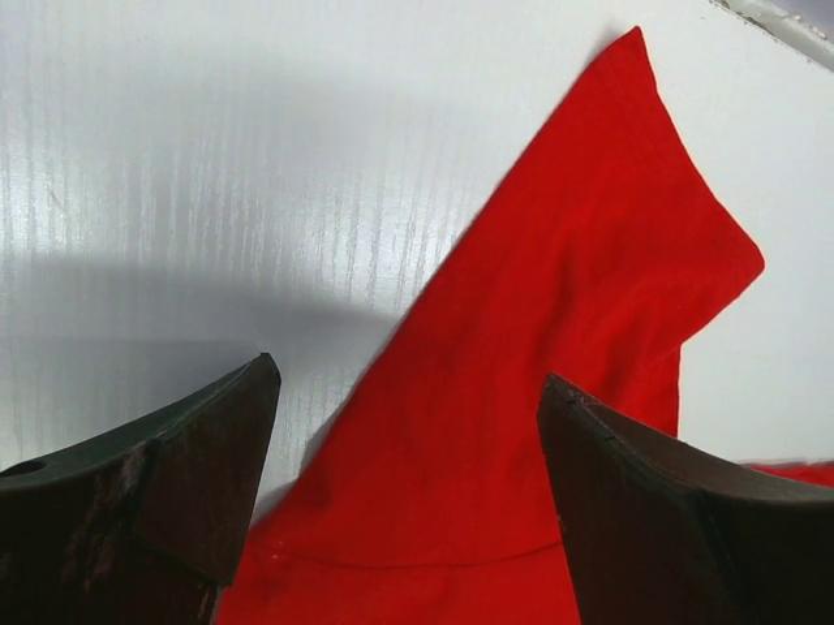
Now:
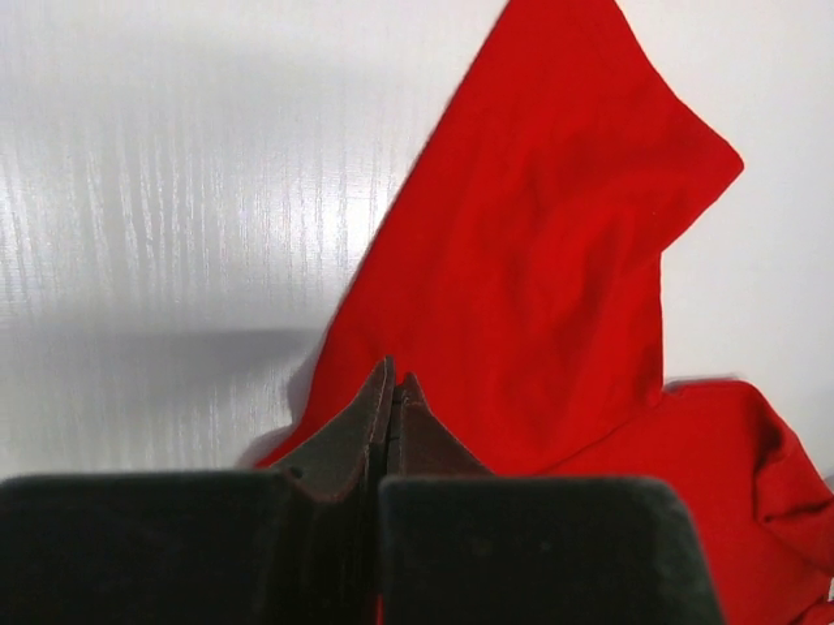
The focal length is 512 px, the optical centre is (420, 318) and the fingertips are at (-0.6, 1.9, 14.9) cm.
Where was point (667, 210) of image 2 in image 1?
[691, 304]
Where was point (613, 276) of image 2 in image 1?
[633, 363]
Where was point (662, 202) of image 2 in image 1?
[687, 297]
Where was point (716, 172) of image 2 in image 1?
[739, 271]
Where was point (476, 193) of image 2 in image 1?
[513, 272]
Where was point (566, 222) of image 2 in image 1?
[594, 307]
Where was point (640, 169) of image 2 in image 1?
[669, 265]
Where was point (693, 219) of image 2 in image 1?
[714, 314]
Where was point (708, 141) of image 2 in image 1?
[736, 241]
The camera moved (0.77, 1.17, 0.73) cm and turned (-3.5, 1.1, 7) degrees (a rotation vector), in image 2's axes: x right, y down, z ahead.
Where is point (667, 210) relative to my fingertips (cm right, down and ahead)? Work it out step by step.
Match in image 1: (691, 304)
Lens distortion: small
With the camera's turn undone = (691, 304) rotated by (3.5, -1.1, -7) degrees = (674, 241)
Disparity in y = 241 − 210 = 31 px
Pixels from centre = 241 − 318 = -77 px
Depth = (focal length × move down − pixels from centre × move ahead) ÷ disparity = (512 × 1.17 − (-77) × 0.73) ÷ 31 = (599.04 − (-56.21)) ÷ 31 = 655.25 ÷ 31 = 21.1 cm
Right of the camera = (x − centre x) × depth ÷ focal length = (667 − 420) × 21.1 ÷ 512 = 10.2 cm
Down from the camera = (y − centre y) × depth ÷ focal length = (210 − 318) × 21.1 ÷ 512 = -4.5 cm
From the fingertips = (right, down, depth) − fingertips = (10.2, -4.5, 21.1) − (-0.6, 1.9, 14.9) = (10.8, -6.4, 6.2) cm
Between the fingers? no
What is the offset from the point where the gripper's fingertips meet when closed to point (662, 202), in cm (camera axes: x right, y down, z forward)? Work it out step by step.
Match in image 1: (687, 297)
Lens distortion: small
With the camera's turn undone = (687, 297) rotated by (3.5, -1.1, -7) degrees = (670, 234)
Disparity in y = 234 − 202 = 32 px
Pixels from centre = 234 − 318 = -84 px
Depth = (focal length × move down − pixels from centre × move ahead) ÷ disparity = (512 × 1.17 − (-84) × 0.73) ÷ 32 = (599.04 − (-61.32)) ÷ 32 = 660.36 ÷ 32 = 20.6 cm
Right of the camera = (x − centre x) × depth ÷ focal length = (662 − 420) × 20.6 ÷ 512 = 9.7 cm
Down from the camera = (y − centre y) × depth ÷ focal length = (202 − 318) × 20.6 ÷ 512 = -4.7 cm
From the fingertips = (right, down, depth) − fingertips = (9.7, -4.7, 20.6) − (-0.6, 1.9, 14.9) = (10.3, -6.6, 5.7) cm
Between the fingers? no
